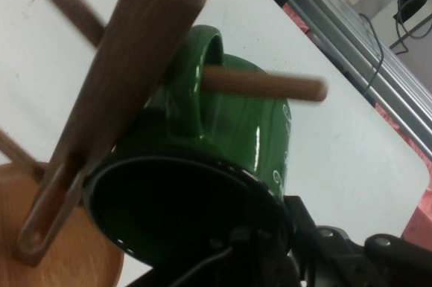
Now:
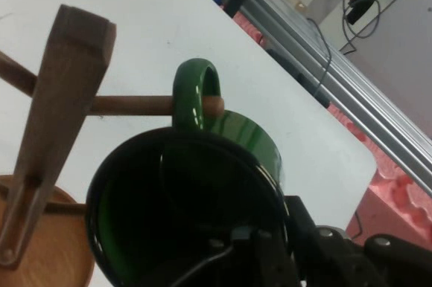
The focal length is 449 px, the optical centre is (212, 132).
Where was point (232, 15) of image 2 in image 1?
[281, 5]
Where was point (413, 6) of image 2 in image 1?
out of view
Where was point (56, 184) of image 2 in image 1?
hidden
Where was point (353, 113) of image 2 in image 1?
[402, 118]
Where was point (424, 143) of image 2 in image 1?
out of view
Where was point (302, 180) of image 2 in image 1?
[349, 189]
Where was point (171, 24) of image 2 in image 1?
[218, 11]
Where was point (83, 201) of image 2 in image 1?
hidden
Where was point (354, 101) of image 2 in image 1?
[405, 106]
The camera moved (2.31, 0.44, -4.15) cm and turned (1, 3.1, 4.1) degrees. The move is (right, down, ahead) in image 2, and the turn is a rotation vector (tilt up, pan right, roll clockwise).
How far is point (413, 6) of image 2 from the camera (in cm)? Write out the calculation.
Same point in image 1: out of view, so can't triangulate
Estimated depth ≈ 94.4 cm
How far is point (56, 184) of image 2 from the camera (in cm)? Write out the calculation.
Same point in image 1: hidden, so can't triangulate
Estimated depth ≈ 46.5 cm
